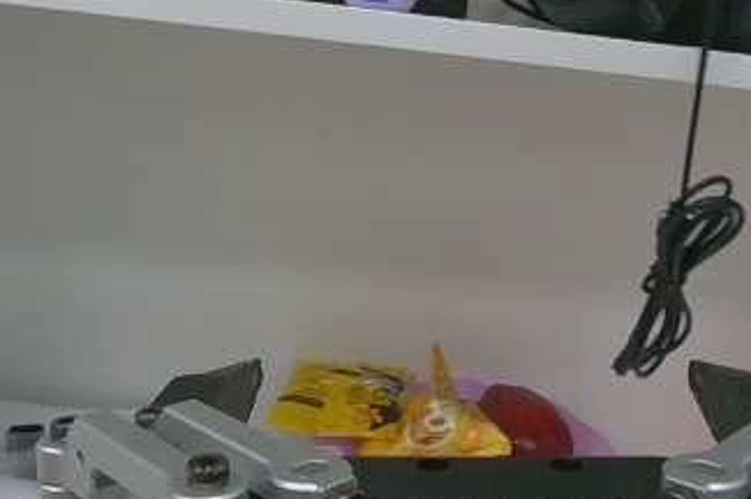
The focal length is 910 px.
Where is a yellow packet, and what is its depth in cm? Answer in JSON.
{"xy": [333, 400], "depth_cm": 63.9}
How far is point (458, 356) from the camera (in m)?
0.742
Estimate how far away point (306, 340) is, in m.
0.729
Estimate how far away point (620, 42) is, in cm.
46.9
